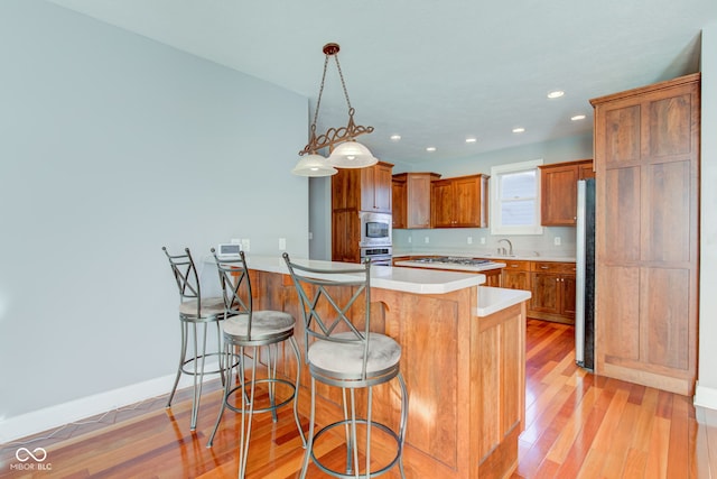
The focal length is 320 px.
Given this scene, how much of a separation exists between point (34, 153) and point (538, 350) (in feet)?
15.1

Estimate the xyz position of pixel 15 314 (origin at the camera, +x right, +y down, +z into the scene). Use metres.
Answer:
(-2.14, 0.47, 1.99)

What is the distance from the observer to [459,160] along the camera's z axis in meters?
6.15

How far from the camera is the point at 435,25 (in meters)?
2.30

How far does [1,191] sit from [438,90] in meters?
3.55

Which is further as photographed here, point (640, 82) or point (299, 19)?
point (640, 82)

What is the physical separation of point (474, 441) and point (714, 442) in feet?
5.56

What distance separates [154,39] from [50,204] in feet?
4.73

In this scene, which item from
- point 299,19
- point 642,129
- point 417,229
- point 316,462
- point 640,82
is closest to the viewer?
point 316,462

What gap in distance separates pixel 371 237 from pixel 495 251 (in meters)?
2.36

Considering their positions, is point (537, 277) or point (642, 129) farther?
point (537, 277)

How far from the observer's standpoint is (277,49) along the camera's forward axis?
2.60 m

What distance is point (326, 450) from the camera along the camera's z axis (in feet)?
5.97

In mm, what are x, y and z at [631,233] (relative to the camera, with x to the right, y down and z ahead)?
(2298, -47, 2697)

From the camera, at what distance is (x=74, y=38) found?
2186 millimetres

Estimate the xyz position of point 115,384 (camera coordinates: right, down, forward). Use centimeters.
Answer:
(-176, 105, 233)

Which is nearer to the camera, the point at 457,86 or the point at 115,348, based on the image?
the point at 115,348

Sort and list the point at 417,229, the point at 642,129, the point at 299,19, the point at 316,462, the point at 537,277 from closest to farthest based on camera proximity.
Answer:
1. the point at 316,462
2. the point at 299,19
3. the point at 642,129
4. the point at 537,277
5. the point at 417,229

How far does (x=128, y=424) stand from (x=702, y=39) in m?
4.85

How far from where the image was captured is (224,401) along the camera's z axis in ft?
6.36

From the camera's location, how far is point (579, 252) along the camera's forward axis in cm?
303

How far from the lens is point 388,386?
1.66 m

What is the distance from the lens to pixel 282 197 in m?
3.29
